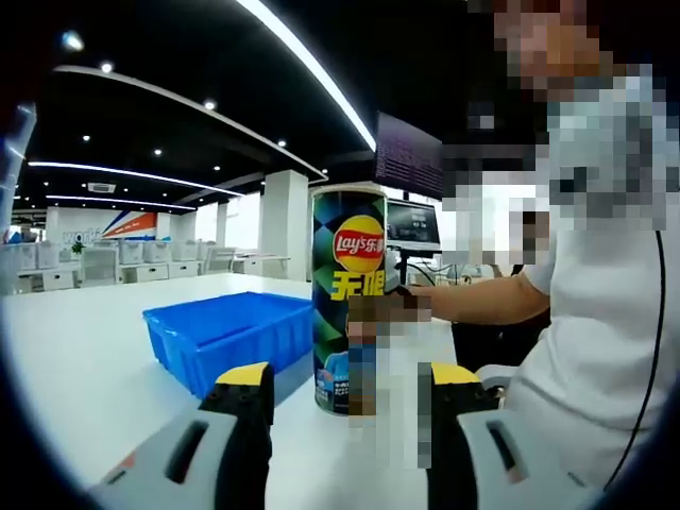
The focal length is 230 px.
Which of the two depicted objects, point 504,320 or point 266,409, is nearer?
point 266,409

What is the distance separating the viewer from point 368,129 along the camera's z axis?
8.815 ft

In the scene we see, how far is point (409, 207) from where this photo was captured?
3.626ft

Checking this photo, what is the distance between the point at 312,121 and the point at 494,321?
344.5 centimetres

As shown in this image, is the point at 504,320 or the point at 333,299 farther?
the point at 504,320

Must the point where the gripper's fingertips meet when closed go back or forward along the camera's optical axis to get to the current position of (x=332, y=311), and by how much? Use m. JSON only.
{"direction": "forward", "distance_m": 0.048}

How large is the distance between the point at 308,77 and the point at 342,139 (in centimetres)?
159.1

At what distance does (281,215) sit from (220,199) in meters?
2.65

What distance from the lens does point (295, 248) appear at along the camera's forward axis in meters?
4.56

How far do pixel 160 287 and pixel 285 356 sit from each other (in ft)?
2.51

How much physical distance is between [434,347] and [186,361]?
343mm

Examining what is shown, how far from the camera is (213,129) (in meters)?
2.65

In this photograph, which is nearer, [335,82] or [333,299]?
[333,299]

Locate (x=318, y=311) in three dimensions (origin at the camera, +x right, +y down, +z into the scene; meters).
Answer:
(-0.024, 0.043, 0.180)

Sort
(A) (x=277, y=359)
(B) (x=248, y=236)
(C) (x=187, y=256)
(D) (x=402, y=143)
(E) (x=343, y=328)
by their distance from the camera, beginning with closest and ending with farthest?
(E) (x=343, y=328) < (A) (x=277, y=359) < (D) (x=402, y=143) < (C) (x=187, y=256) < (B) (x=248, y=236)

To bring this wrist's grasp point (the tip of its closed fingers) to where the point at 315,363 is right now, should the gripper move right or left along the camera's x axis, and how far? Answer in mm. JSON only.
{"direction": "left", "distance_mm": 27}

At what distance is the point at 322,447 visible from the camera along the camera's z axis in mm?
132

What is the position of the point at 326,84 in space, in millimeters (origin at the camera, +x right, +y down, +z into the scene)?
(-204, -1720, 1704)

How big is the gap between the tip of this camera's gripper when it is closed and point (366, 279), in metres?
0.06

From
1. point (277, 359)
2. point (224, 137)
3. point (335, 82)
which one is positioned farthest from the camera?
point (224, 137)

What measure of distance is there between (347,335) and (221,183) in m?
6.19

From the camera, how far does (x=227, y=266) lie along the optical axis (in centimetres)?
263.9

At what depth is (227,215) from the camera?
5.47 m

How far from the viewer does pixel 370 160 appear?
4.29 metres

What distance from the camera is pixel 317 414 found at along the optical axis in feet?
0.58

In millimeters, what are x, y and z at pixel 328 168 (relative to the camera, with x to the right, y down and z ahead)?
(-412, -2013, 4668)

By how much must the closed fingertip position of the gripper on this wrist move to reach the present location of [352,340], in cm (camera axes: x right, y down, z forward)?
(0.6, 1.4, 4.6)
